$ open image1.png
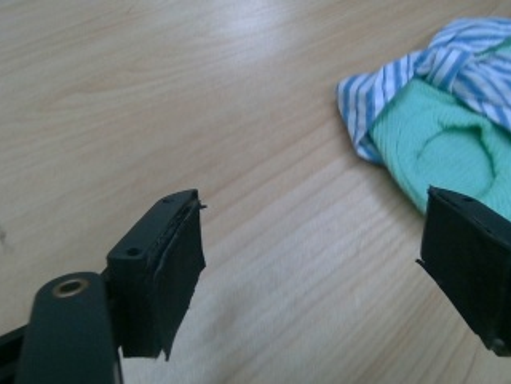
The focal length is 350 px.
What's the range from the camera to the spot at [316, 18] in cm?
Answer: 23.7 centimeters
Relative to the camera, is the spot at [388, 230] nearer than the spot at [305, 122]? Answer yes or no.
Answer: yes
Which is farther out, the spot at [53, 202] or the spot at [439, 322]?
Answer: the spot at [53, 202]
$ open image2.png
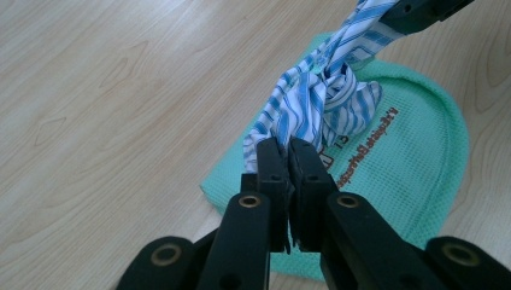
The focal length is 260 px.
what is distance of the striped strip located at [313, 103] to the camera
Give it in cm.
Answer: 10.2 centimeters
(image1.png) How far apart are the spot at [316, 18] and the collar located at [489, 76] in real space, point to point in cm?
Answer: 11.7 centimeters
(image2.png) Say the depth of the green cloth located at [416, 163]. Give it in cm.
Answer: 18.5 centimeters
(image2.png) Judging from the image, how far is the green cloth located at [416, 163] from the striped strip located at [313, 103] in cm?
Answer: 12.7 centimeters
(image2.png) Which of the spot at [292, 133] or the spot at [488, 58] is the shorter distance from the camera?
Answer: the spot at [292, 133]
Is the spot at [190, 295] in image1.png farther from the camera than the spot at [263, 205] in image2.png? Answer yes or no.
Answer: yes
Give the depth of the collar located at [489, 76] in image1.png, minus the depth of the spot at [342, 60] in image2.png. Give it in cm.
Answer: 7.1 centimeters
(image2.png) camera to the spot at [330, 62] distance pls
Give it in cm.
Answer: 10.4 centimeters
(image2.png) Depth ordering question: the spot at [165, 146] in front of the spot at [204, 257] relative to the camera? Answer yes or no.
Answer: no
